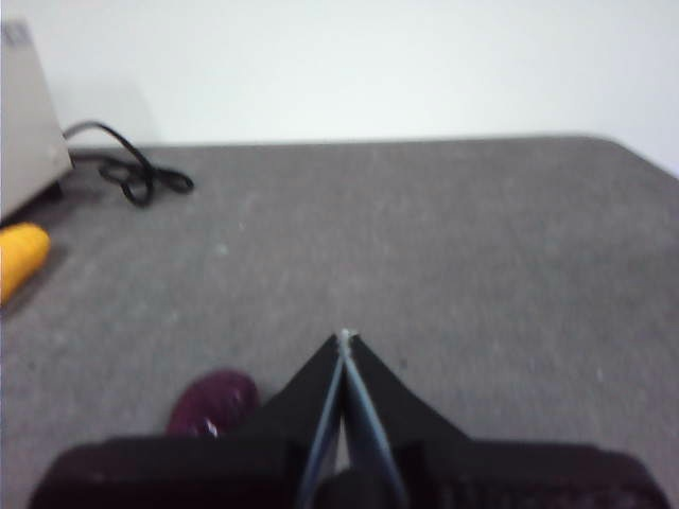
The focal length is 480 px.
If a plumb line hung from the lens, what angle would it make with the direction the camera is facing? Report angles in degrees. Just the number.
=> 60
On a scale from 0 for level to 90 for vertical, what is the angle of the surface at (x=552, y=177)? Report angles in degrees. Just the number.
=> 0
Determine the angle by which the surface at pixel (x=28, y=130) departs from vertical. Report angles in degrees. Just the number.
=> 1
